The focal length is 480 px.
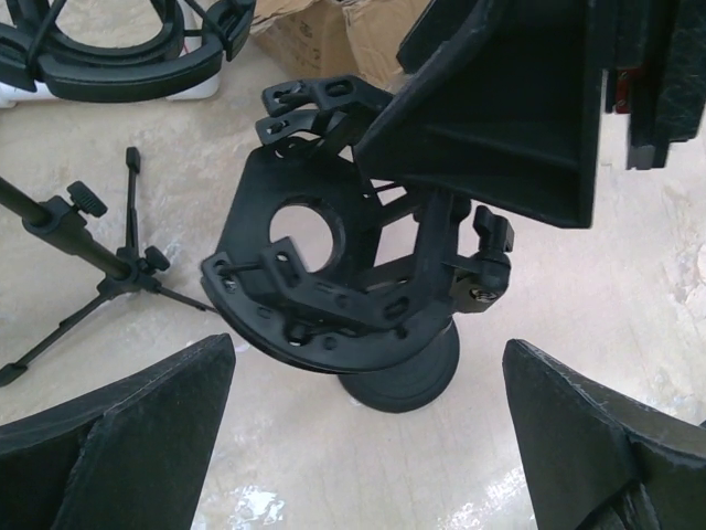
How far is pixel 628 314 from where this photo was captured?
0.433 m

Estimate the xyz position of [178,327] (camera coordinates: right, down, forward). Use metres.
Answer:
(-0.143, 0.051, 0.404)

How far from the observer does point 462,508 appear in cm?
38.0

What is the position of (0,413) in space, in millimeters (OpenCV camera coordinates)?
(-266, 112, 379)

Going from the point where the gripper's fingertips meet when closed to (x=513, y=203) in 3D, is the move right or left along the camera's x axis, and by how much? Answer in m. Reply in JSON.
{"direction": "right", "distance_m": 0.043}

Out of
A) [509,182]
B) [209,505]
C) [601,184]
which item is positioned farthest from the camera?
[601,184]

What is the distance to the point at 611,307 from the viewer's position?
434mm

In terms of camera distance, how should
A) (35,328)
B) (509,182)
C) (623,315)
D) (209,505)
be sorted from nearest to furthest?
(509,182), (209,505), (35,328), (623,315)

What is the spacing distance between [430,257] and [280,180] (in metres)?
0.069

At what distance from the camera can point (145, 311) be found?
1.332 ft

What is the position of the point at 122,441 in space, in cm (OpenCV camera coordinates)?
(-4.2, 3.2, 8.9)

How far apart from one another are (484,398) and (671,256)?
24.5 cm

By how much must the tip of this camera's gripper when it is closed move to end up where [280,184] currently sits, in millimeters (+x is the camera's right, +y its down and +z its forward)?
(-33, -56, 42)

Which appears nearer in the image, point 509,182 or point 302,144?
point 509,182

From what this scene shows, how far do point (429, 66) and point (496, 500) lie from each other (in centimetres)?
37.1

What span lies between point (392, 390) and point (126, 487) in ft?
1.041

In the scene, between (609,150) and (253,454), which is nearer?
(253,454)

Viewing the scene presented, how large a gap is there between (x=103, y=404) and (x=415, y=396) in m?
0.329

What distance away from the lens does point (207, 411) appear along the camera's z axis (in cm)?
13.0

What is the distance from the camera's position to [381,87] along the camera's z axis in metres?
0.385

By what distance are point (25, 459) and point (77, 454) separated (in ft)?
0.037

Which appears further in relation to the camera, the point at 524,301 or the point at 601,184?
the point at 601,184

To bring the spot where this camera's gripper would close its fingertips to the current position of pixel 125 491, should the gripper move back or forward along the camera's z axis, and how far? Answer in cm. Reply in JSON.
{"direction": "back", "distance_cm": 5.8}

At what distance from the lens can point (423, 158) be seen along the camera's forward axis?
0.150m

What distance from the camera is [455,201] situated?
6.61 inches

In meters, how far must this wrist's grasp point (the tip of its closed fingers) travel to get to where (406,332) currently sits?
0.018

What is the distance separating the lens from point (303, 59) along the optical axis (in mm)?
424
